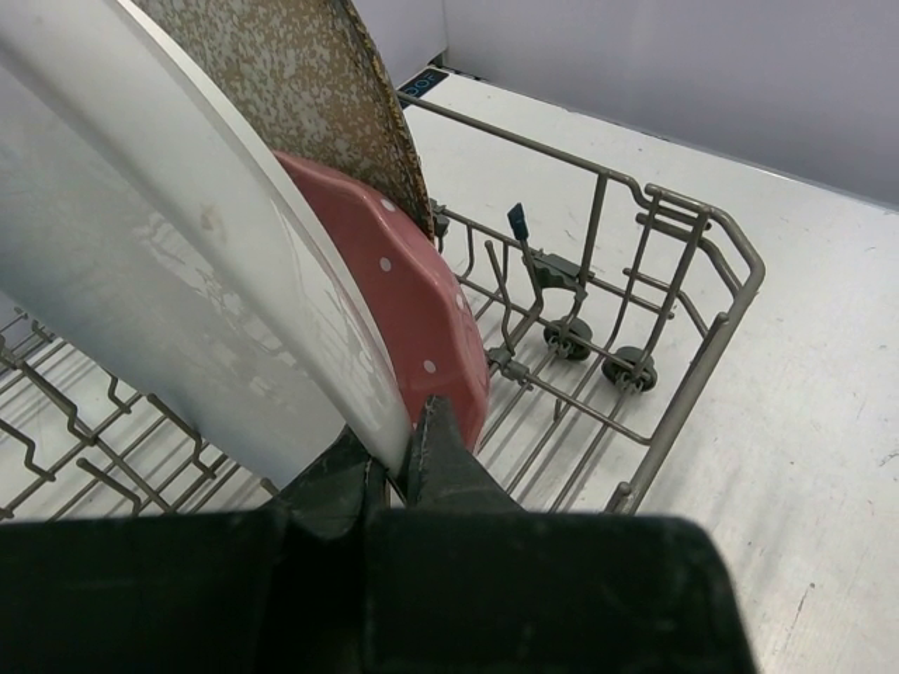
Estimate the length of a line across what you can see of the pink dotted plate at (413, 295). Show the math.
Real span: about 12.0 cm
Opposite edges: (344, 174), (478, 436)
Span in the image = sqrt((478 - 344)^2 + (436 - 174)^2) = 294 px
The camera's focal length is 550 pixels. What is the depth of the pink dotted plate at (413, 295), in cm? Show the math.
Depth = focal length * real span / span in the image = 550 * 12.0 / 294 = 22.4 cm
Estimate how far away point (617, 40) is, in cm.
55.6
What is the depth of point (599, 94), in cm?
60.6
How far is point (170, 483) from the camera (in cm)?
34.2
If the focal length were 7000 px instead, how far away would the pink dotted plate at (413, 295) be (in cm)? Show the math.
Depth = focal length * real span / span in the image = 7000 * 12.0 / 294 = 285.7 cm
